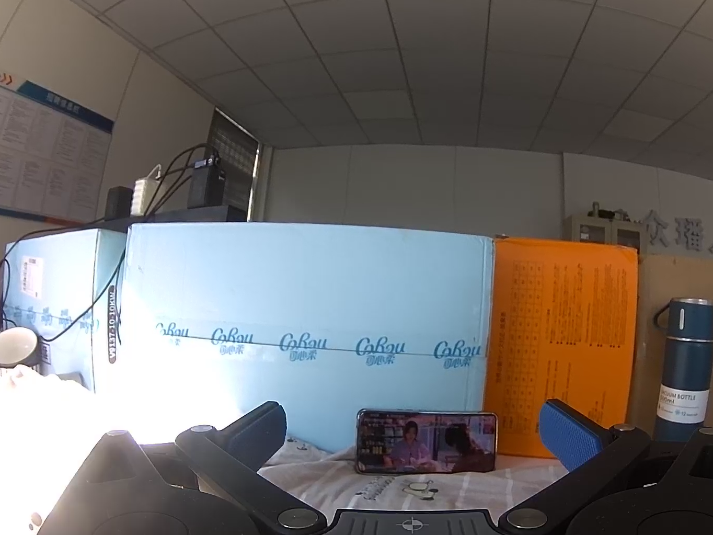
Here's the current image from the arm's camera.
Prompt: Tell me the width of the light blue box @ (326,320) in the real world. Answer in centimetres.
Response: 24.5 cm

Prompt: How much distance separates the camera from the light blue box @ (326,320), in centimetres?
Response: 42.7 cm

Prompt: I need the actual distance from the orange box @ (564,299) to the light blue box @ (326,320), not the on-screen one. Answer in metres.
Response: 0.293 m

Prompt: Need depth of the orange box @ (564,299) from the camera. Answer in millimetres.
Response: 472 mm

